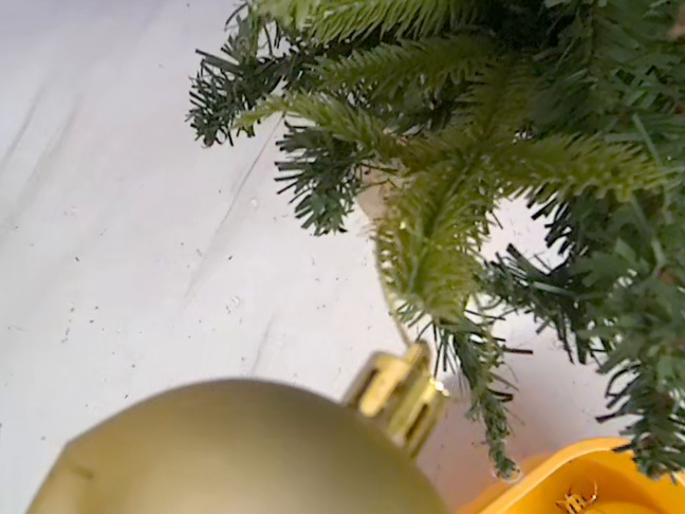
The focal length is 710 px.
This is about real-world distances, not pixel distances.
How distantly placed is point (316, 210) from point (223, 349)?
217 mm

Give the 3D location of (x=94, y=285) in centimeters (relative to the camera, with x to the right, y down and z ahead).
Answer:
(-14.0, 1.4, 38.3)

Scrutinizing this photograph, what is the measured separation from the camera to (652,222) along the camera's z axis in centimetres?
15.6

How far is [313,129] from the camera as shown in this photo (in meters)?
0.208

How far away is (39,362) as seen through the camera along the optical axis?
14.59 inches

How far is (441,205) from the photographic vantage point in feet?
0.581

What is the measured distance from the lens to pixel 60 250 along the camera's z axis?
0.382 meters

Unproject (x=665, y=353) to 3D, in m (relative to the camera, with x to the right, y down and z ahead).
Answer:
(0.064, 0.018, 0.155)

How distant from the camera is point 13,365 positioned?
368mm

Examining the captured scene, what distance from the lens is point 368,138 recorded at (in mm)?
192

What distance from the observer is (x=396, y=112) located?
0.231 meters

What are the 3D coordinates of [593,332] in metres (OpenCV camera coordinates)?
(0.052, 0.015, 0.162)

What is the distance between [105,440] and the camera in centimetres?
7.2
